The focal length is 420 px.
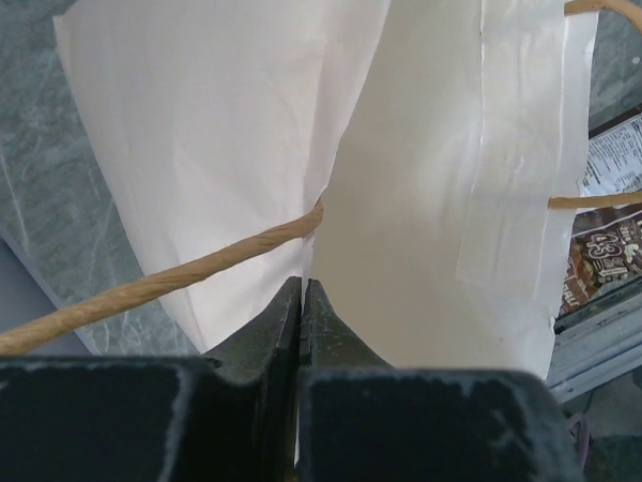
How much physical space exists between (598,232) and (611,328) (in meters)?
0.146

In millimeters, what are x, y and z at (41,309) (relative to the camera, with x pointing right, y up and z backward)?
(-287, -70, -427)

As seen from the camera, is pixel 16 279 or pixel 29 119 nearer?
pixel 29 119

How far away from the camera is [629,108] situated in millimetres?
417

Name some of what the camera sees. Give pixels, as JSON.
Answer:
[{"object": "looped cord handle", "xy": [142, 288]}]

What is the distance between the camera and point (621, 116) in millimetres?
401

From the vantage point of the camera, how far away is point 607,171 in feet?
1.284

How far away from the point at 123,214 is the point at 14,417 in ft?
1.303

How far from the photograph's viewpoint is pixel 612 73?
0.407 metres

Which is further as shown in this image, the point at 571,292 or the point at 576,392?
the point at 576,392

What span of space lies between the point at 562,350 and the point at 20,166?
60.2 cm

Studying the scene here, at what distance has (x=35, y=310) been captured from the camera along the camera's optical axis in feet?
1.395

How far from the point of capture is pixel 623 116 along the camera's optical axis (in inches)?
15.74

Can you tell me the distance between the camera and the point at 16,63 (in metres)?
0.366

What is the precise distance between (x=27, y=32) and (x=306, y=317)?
1.347ft

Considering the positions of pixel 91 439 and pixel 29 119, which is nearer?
pixel 91 439

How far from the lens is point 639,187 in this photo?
393mm

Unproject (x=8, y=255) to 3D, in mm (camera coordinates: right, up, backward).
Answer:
(-311, -14, -412)
